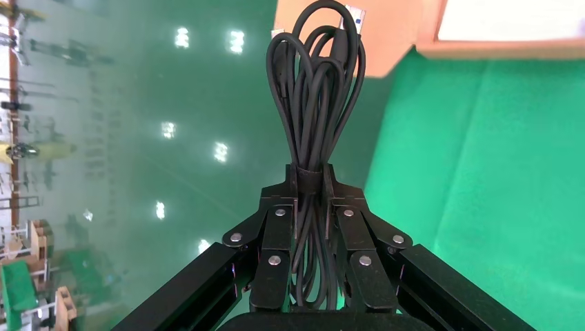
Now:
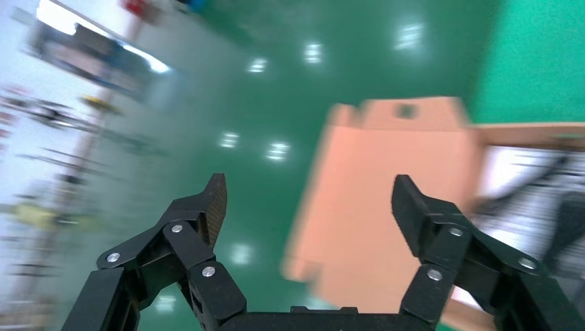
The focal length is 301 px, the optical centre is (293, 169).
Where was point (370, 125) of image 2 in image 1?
out of view
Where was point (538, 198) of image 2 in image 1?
out of view
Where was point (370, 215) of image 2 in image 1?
out of view
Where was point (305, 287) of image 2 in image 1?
hidden
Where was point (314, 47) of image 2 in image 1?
out of view
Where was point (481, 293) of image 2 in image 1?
on the gripper
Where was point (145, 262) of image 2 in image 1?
on the gripper
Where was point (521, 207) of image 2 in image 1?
out of view
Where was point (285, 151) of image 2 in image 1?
out of view
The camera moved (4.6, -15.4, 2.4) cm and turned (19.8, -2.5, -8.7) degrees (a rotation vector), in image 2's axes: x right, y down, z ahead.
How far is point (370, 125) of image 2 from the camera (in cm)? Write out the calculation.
Same point in image 1: out of view, so can't triangulate
Depth by eye ≈ 47.1 cm
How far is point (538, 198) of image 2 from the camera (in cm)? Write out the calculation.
Same point in image 1: out of view, so can't triangulate
Depth by eye ≈ 32.4 cm
